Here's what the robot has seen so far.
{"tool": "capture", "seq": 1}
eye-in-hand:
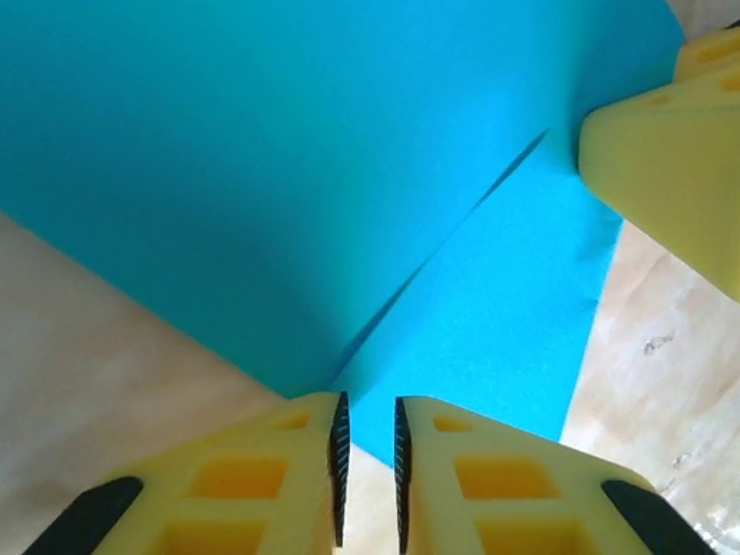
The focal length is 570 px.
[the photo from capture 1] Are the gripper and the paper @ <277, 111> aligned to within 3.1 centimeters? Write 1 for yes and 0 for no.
0
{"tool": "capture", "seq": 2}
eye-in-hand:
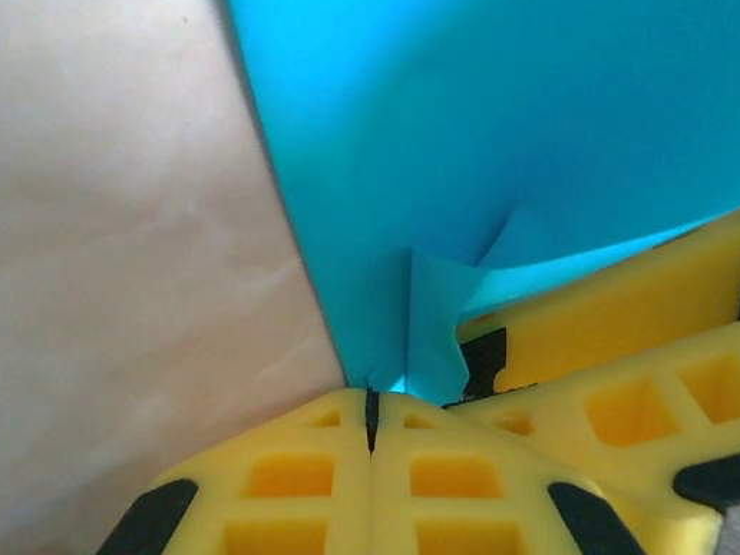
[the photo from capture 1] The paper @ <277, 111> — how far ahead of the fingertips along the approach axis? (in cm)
around 0.9 centimeters
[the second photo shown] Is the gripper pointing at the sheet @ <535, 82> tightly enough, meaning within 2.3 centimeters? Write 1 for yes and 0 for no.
0
